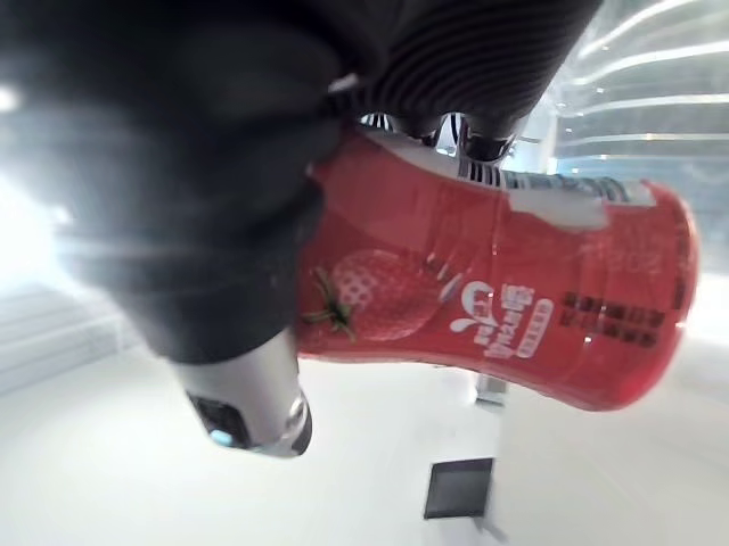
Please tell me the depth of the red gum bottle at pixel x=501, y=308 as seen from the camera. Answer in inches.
3
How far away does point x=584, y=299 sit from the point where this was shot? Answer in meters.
0.08
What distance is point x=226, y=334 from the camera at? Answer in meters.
0.06
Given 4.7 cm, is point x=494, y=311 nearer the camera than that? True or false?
false
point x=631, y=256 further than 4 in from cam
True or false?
false
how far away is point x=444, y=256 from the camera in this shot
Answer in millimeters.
77
